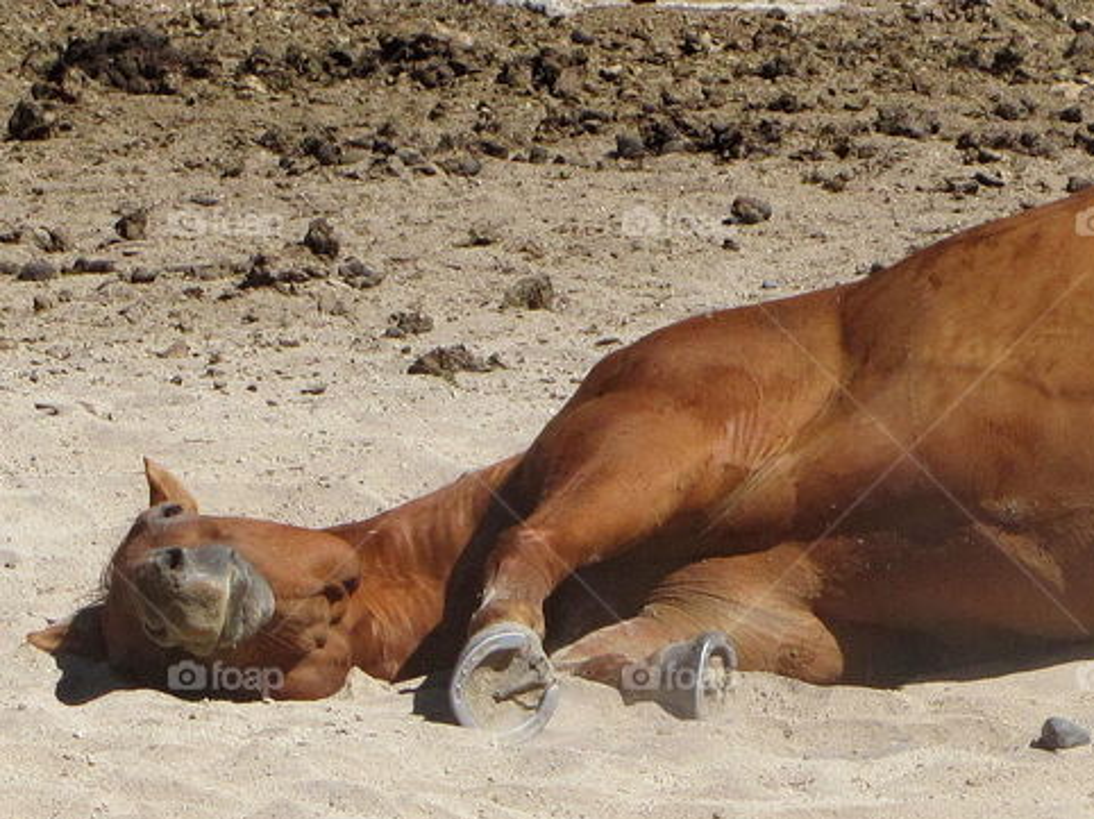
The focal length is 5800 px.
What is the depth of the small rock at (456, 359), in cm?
1510.9
